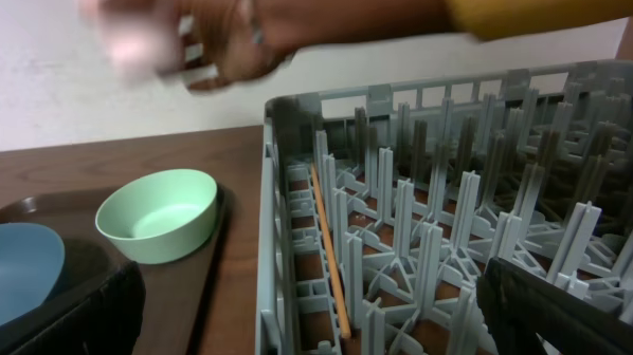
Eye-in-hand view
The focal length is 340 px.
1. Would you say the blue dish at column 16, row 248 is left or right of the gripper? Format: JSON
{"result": "left"}
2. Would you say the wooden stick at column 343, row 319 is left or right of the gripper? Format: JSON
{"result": "right"}
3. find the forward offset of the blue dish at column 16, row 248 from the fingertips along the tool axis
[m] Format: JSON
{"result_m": 0.200}
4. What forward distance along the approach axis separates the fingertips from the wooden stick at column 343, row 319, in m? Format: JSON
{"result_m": 0.113}
